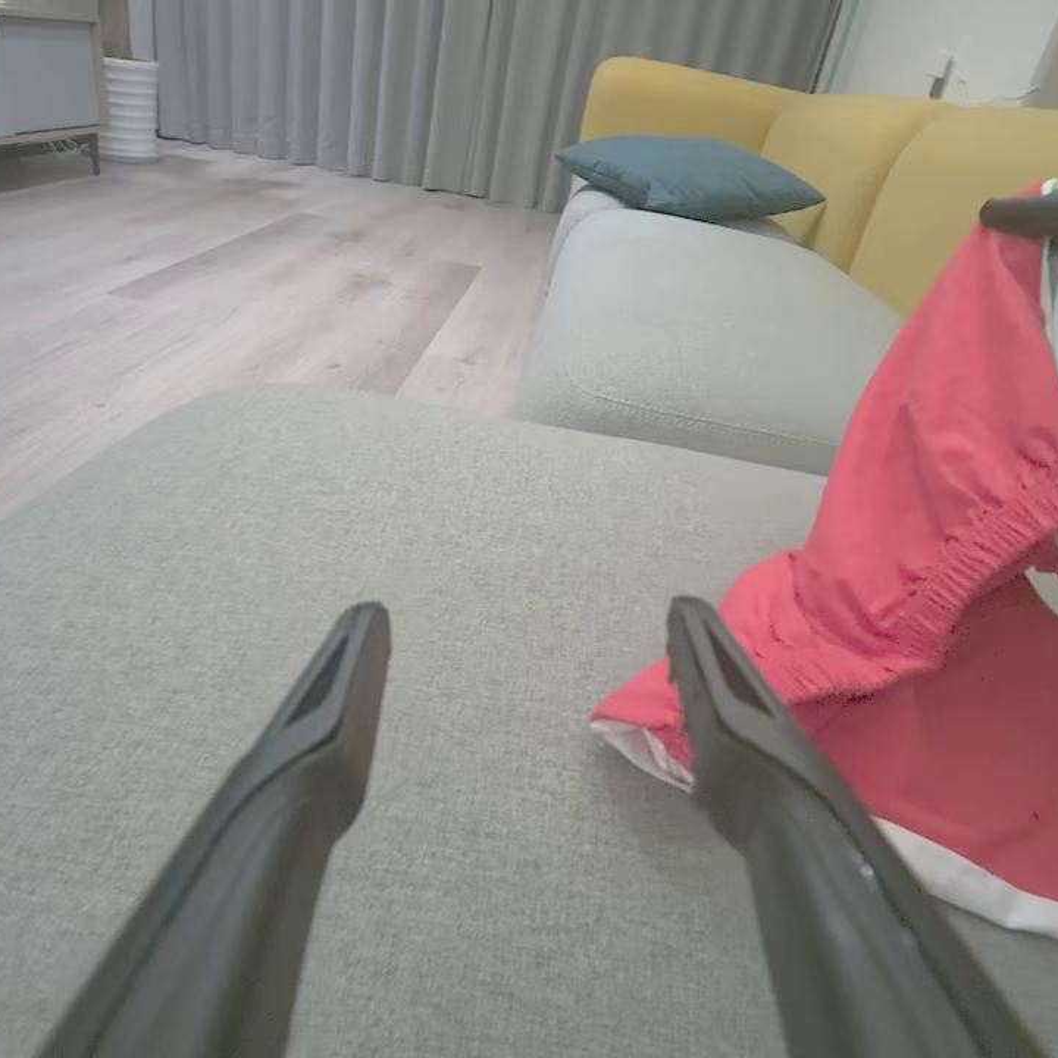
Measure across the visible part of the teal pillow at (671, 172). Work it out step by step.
Actual size ≈ 63.9 cm
Edges: (561, 151), (820, 202)
Apparent size = √((820 - 561)² + (202 - 151)²) = 264 px
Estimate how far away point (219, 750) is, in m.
0.229
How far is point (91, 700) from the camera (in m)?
0.240
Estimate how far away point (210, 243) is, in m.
2.054
